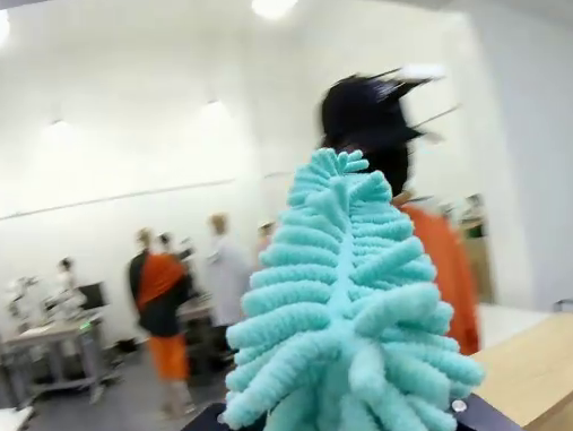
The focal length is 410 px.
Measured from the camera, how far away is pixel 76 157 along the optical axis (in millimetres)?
5488

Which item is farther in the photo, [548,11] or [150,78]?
[150,78]

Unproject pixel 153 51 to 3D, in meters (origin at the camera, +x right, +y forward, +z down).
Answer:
(-2.100, 5.822, -2.557)

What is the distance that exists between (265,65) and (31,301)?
16.150 ft

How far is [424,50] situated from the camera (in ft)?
13.368

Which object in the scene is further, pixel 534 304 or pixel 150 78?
pixel 150 78

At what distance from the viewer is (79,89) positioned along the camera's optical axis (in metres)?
5.498

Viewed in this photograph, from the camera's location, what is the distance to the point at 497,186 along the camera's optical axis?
6.518 ft

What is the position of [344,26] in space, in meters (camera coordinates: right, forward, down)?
(0.791, 5.401, -2.712)

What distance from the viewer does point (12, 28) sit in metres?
5.154

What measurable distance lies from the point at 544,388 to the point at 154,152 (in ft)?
19.725

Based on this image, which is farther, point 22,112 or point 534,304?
point 22,112

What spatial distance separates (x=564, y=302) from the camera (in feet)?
6.413

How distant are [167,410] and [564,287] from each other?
10.669ft

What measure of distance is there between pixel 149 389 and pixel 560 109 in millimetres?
4425

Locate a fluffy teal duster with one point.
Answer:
(346, 329)

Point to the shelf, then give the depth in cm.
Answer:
(561, 363), 40.8 cm

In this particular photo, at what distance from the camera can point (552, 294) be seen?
190.8cm

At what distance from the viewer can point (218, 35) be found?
6.138m
